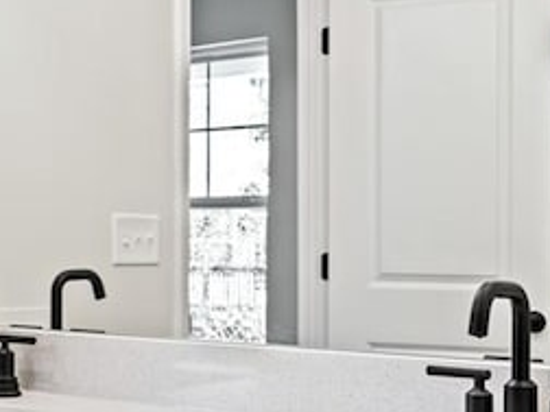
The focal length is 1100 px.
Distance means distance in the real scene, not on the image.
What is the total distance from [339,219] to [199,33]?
38 centimetres

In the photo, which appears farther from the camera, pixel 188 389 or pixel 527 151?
pixel 188 389

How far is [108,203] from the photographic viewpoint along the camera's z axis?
1.84 meters

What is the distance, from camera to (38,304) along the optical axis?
191 centimetres

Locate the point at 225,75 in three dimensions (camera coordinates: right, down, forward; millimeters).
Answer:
(-73, -192, 1628)

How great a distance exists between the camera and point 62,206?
1.94 metres

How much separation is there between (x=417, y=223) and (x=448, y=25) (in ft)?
0.86

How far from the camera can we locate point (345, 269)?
151 centimetres

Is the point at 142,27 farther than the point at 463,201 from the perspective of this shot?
Yes

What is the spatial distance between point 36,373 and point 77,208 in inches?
11.6

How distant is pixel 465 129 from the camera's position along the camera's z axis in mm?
1427

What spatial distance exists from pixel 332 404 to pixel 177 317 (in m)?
0.32

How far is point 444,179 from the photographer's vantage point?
144cm

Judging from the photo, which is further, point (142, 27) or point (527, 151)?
point (142, 27)

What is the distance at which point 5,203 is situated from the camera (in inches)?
79.9

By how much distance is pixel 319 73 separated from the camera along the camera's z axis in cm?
153

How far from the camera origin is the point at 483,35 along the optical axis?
1.43 metres

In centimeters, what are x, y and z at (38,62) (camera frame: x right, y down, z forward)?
(-43, -26, 199)

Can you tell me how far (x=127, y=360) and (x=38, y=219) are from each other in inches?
15.0

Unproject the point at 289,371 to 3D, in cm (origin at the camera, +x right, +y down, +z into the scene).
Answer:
(2, 24, 155)

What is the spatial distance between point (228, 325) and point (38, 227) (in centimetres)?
51
